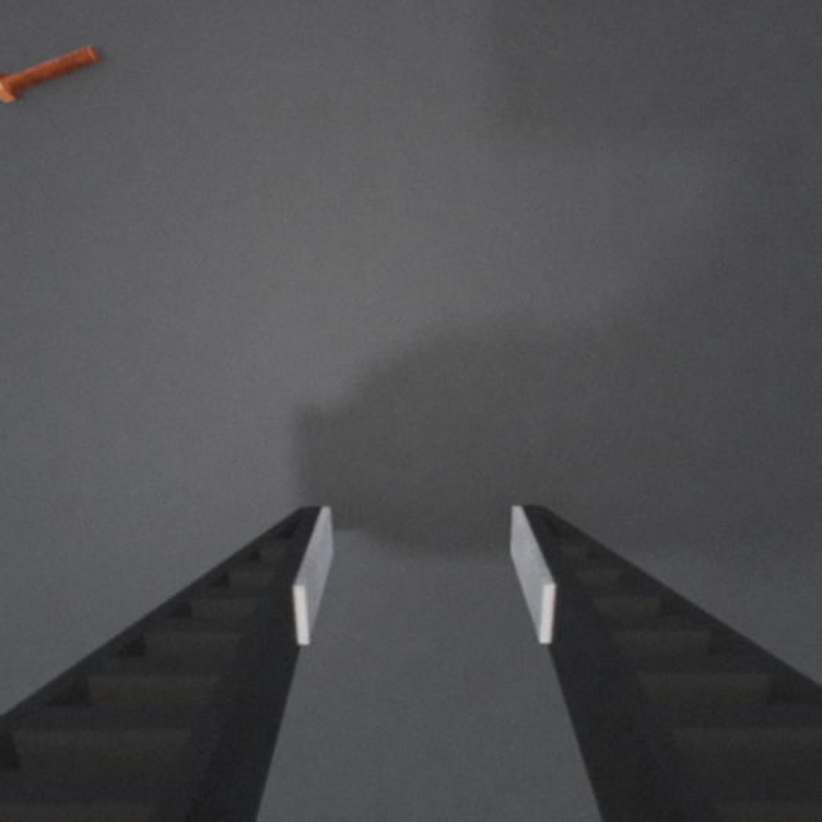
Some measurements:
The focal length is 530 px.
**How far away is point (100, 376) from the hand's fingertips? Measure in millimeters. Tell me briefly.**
approx 87 mm

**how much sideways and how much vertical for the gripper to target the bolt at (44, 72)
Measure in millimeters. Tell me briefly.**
Roughly 79 mm left and 101 mm up.

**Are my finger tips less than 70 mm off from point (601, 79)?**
No.

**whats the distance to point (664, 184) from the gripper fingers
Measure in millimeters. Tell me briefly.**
approx 98 mm

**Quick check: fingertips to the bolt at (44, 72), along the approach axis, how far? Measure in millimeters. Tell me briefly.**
The bolt at (44, 72): 10 mm.

